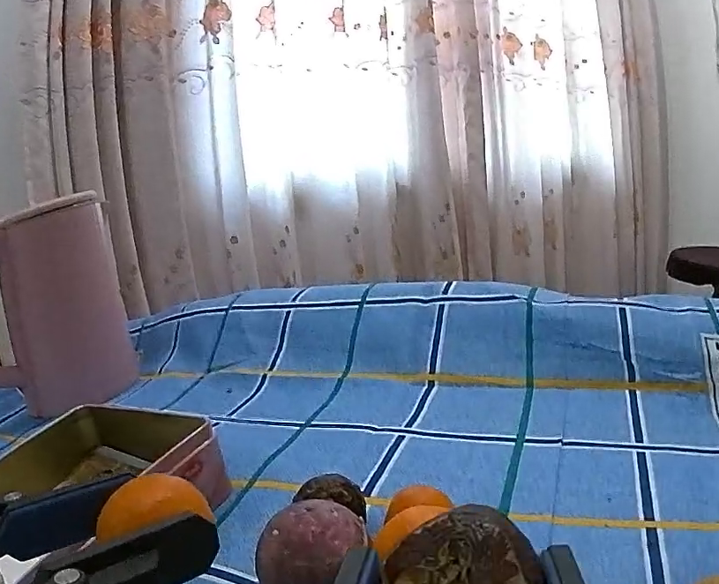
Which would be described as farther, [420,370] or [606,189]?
[606,189]

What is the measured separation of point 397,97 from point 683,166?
59.97 inches

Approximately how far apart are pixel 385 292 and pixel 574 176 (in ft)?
5.656

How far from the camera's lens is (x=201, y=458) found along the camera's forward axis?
11.40 inches

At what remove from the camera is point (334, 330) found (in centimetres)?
49.2

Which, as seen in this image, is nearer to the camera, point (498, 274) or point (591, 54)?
point (498, 274)

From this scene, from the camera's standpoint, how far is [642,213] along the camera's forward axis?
2.148 m

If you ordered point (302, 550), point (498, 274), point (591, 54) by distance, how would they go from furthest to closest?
point (591, 54) > point (498, 274) > point (302, 550)

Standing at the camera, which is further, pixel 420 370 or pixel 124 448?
pixel 420 370

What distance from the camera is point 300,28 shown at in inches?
50.28

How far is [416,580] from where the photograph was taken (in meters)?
0.093

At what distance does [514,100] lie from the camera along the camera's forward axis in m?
1.682

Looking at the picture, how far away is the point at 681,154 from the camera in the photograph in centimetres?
215.2

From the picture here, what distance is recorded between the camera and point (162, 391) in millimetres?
503

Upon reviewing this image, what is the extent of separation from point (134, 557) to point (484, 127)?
1642 mm

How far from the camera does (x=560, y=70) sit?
1.816 meters

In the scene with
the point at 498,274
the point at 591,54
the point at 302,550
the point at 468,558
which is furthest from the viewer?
the point at 591,54

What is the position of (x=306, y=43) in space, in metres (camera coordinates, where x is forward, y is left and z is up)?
(1.289, 0.155, 0.643)

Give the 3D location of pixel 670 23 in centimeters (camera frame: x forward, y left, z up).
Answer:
(204.2, -134.4, 137.6)

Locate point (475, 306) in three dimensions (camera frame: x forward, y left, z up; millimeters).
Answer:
(446, -96, -11)

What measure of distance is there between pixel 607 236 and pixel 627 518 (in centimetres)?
198.3

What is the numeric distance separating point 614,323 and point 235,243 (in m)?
0.974

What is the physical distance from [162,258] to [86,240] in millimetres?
670
